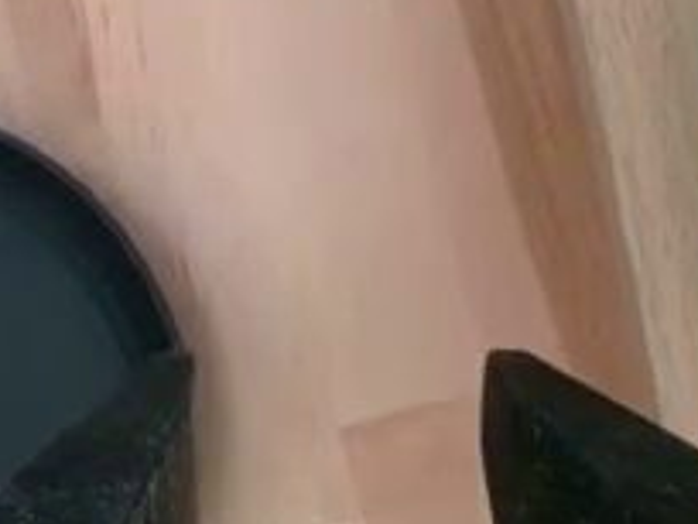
[request] Estimate how far pixel (583, 8) lies from pixel (528, 39) in the physical scene. Give it in cm.
[reply] 15.0 cm
[request] Tell me how far into the scene pixel (87, 508) sits, measured from the camera. Give it in cm.
[reply] 7.2 cm
[request] I need to know if pixel (213, 347) is closer than 76 cm to the camera.
[reply] yes
[request] How much distance separates the camera from pixel (35, 361)? Give it in cm.
[reply] 32.3 cm
[request] How far back from the lens is pixel (528, 39)? Give it in cm.
[reply] 32.5 cm
